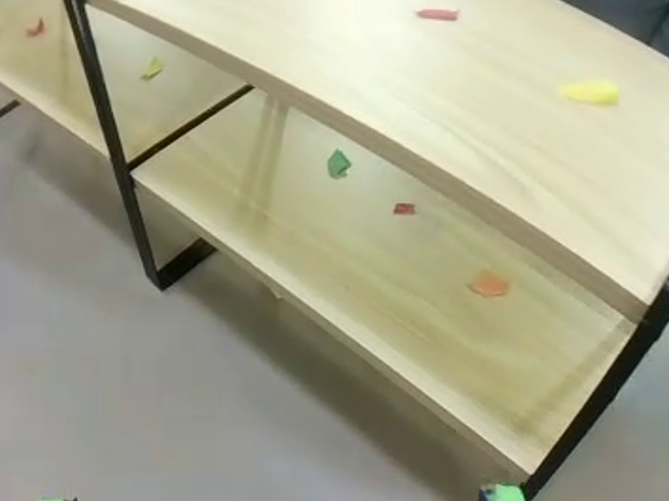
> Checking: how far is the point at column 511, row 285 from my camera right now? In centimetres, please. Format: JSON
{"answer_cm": 49.3}
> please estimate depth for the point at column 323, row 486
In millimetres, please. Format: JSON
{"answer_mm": 549}
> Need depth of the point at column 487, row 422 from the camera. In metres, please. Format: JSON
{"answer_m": 0.421}
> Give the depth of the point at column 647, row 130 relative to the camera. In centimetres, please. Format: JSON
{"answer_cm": 33.1}
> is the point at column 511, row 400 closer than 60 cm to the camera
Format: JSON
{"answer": true}
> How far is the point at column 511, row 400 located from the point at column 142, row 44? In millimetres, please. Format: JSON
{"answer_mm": 514}
